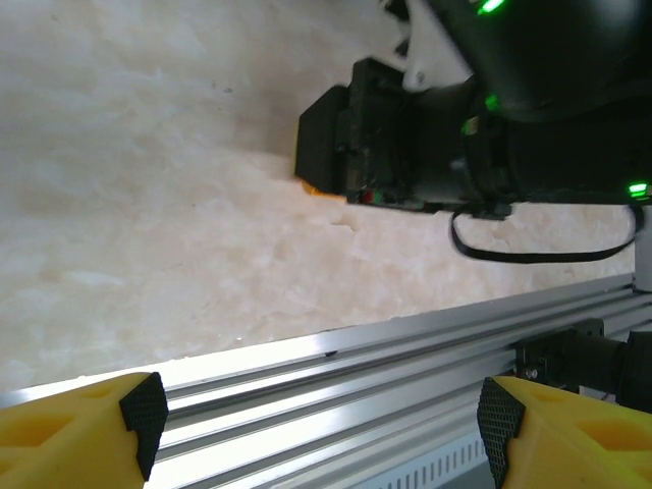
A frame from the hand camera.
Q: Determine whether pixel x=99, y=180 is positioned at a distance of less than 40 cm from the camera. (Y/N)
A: Y.
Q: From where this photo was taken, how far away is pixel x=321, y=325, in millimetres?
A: Approx. 311 mm.
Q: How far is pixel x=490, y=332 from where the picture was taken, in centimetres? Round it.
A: Approx. 43 cm.
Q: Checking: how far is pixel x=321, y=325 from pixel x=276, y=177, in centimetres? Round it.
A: Approx. 12 cm.
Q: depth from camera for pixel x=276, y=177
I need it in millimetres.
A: Approx. 288 mm.
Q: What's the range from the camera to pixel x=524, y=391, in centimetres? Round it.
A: Approx. 8 cm.
